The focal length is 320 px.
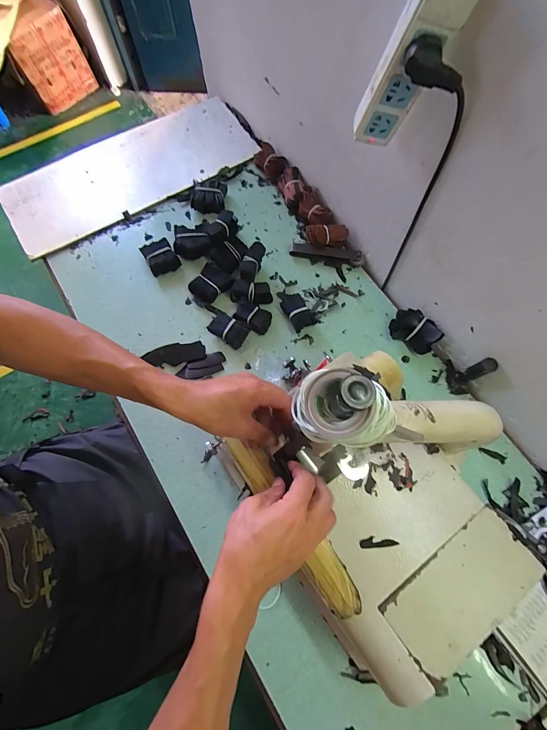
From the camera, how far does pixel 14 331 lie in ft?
1.009

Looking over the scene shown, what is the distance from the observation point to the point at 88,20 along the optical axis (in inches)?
62.45

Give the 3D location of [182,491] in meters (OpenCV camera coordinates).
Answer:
(-0.146, 0.204, 0.498)

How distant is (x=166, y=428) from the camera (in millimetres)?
531

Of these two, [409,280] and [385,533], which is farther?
[409,280]

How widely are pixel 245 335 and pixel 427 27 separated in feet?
1.374

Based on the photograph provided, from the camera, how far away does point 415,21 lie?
32.0 centimetres

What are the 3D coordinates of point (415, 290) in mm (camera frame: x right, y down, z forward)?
(253, -132, 581)

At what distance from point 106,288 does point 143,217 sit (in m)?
0.176

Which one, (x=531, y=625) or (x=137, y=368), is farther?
(x=531, y=625)

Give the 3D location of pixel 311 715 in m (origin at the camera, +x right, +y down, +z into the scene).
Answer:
(0.050, 0.466, 0.398)

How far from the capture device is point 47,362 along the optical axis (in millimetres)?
317

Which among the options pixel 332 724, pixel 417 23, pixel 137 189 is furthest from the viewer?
pixel 137 189

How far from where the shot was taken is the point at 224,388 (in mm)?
339

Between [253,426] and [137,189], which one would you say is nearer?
[253,426]

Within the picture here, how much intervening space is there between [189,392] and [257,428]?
85 millimetres

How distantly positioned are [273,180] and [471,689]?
936 millimetres

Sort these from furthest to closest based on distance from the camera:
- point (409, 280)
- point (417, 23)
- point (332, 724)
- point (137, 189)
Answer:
point (137, 189) → point (409, 280) → point (332, 724) → point (417, 23)

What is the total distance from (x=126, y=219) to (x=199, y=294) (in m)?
0.241

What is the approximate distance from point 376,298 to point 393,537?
440 millimetres

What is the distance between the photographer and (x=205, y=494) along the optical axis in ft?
1.635

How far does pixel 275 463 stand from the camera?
357mm

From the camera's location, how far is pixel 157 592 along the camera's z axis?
1.465ft
